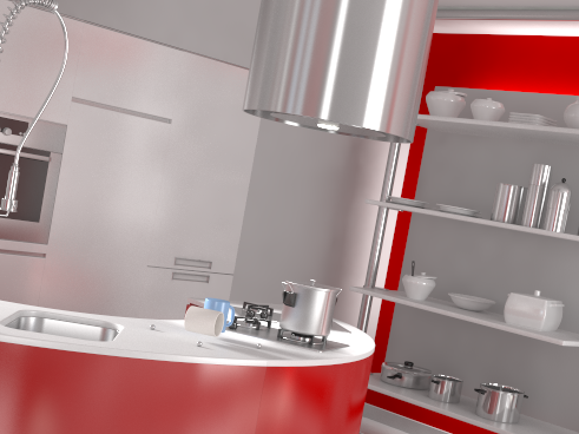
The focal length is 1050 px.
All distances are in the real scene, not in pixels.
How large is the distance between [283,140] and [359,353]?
110 inches

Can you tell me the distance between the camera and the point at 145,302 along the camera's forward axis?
5738 millimetres

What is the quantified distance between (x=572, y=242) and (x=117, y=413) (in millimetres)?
3402

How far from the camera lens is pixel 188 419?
2.98 metres

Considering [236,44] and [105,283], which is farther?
[236,44]

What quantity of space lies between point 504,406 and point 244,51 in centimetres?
243

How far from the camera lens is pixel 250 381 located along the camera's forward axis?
10.1ft

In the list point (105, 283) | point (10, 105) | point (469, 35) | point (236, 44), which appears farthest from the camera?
point (469, 35)

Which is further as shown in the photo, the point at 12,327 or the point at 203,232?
the point at 203,232

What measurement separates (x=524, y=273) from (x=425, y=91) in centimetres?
165

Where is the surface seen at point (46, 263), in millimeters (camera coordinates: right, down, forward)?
(-1199, 235, 5318)

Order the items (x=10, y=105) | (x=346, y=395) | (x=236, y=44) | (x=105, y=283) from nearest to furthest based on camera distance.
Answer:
(x=346, y=395) < (x=10, y=105) < (x=105, y=283) < (x=236, y=44)

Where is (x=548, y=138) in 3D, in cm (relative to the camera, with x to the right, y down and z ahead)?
(137, -42, 548)

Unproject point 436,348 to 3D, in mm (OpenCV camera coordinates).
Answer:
(885, 790, 6212)

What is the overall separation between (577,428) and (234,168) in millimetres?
2392

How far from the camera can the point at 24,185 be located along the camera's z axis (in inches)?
204

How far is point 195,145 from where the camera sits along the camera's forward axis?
5820 millimetres

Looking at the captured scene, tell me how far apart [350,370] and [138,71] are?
2575 mm

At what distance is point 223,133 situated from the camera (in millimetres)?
5936

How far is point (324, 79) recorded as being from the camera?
361 cm

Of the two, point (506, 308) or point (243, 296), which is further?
point (243, 296)

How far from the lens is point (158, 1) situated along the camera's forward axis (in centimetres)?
555

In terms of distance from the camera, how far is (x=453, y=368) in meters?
6.10
